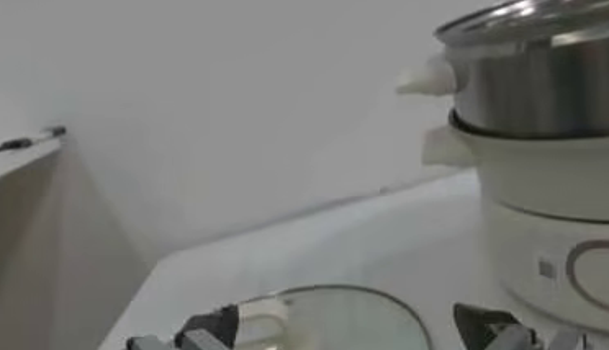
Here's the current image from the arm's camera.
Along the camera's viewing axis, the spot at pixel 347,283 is 53.9 centimeters out.
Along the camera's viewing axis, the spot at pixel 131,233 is 81.3 centimeters out.
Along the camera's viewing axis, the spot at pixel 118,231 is 81.3 centimeters out.
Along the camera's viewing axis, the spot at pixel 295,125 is 74.9 centimeters out.
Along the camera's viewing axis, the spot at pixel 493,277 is 47.3 centimeters out.
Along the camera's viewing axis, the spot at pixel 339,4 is 70.2 centimeters out.
